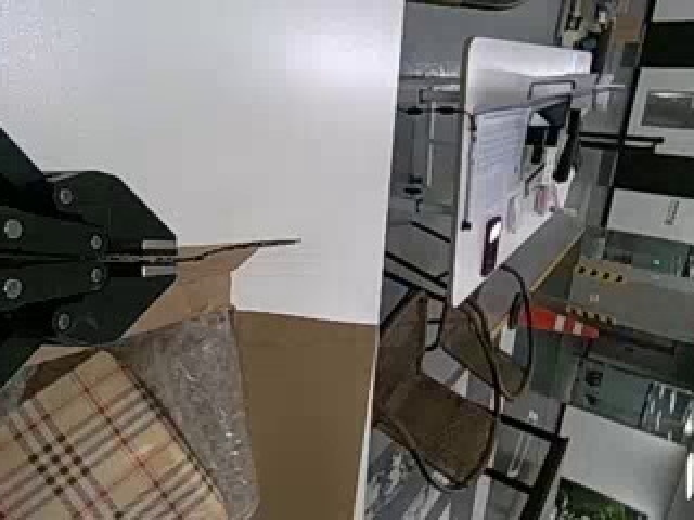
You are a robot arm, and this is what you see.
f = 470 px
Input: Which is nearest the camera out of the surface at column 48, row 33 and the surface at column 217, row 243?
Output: the surface at column 48, row 33
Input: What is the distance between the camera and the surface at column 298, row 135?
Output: 1.3 feet
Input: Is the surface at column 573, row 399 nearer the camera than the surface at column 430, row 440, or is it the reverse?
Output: the surface at column 430, row 440
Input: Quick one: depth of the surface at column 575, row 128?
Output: 4.1 feet
